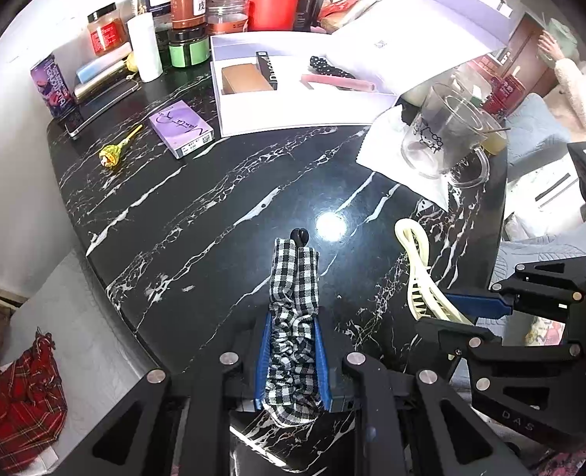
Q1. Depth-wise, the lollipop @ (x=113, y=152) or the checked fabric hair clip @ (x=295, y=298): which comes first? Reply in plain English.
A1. The checked fabric hair clip, by the look of it.

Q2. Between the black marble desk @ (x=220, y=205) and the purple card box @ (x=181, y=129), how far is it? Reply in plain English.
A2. Around 0.111 meters.

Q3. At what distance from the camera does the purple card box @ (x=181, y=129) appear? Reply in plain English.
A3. Estimated at 0.231 meters.

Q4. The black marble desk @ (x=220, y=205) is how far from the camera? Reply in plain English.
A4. 0.217 meters, roughly.

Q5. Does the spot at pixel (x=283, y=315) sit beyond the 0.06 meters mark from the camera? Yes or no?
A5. Yes.

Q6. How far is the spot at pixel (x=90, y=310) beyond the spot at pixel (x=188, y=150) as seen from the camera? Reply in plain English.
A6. by 0.148 meters

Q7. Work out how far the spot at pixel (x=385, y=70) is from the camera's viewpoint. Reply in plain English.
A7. That's 0.260 meters.

